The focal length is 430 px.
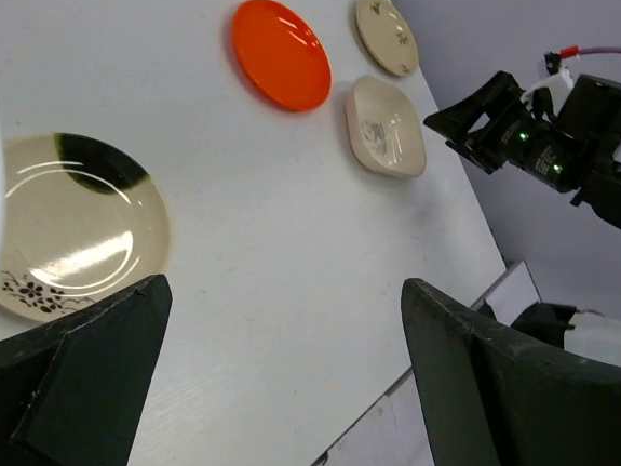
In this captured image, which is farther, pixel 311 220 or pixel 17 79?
pixel 311 220

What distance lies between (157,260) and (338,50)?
431mm

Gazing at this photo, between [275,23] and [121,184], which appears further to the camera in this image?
[275,23]

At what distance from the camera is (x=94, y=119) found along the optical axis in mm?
364

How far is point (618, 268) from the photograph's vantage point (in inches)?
28.93

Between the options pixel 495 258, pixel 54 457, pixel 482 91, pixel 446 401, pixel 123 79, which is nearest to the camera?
pixel 54 457

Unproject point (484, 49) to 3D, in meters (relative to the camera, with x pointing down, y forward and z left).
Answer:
(-0.324, 0.756, -0.307)

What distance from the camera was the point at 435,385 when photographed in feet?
0.367

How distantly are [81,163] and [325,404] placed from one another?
33.0cm

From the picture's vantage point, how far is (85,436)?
92 millimetres

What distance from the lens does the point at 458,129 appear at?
1.796 ft

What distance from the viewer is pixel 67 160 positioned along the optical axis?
1.102 ft

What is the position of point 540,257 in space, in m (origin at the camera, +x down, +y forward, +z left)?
(0.047, 0.810, -0.436)

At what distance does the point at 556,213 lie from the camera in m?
0.764

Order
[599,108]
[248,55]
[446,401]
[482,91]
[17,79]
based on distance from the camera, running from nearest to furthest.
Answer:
1. [446,401]
2. [17,79]
3. [599,108]
4. [248,55]
5. [482,91]

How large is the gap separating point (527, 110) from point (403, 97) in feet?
0.642

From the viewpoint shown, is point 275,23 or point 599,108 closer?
point 599,108

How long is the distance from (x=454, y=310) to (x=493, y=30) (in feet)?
2.565

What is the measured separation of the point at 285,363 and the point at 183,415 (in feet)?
0.378

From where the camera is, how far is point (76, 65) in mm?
366

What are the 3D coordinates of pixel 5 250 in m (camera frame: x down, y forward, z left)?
(0.012, 0.296, 0.219)

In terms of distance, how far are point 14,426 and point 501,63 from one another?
84.3 cm

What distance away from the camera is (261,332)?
418 millimetres
